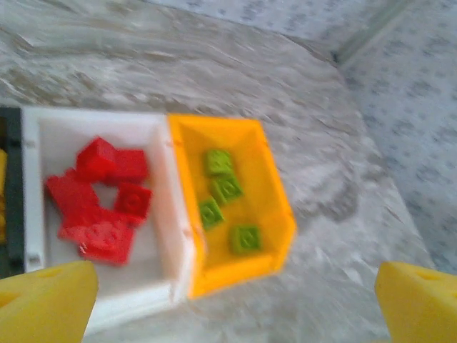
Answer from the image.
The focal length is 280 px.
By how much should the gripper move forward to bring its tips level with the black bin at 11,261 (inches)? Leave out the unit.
2.7

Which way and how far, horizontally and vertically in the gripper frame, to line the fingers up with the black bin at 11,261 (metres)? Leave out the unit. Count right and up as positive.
-0.147, -0.060

